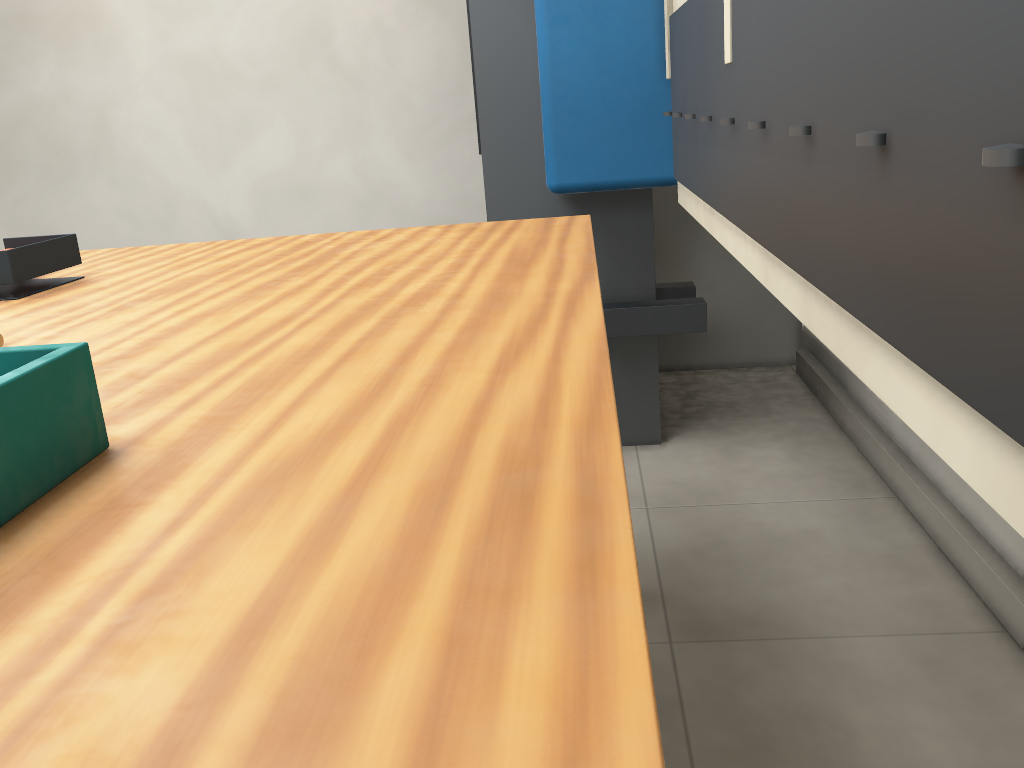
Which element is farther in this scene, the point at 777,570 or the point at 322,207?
the point at 322,207

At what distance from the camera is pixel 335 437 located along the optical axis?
0.674 m

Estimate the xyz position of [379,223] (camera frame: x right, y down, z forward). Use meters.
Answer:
(-0.470, -0.569, 3.354)

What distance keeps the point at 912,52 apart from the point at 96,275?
136.3cm

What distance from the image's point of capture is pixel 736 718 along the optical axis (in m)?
1.517

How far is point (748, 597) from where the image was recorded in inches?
73.78

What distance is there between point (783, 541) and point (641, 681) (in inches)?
72.01

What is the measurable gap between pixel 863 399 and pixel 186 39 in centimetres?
248.5

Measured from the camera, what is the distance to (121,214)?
3.405 m

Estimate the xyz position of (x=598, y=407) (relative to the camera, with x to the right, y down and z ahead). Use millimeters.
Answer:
(63, 17, 693)

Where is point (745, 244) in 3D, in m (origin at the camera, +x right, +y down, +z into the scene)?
(0.329, -0.197, 1.334)

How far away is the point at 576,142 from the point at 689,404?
110.4cm

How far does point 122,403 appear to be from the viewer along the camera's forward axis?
804 millimetres

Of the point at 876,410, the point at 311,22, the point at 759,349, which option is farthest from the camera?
the point at 759,349

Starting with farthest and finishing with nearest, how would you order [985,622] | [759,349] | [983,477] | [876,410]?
[759,349] > [876,410] > [985,622] > [983,477]

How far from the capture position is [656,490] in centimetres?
241.7

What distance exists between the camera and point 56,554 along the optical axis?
1.702 ft

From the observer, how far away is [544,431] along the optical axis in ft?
2.138

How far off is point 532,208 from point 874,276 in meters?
1.908

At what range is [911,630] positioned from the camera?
5.638ft

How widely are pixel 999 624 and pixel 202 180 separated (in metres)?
2.817

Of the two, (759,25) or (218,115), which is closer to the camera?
(759,25)

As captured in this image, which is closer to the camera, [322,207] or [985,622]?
[985,622]
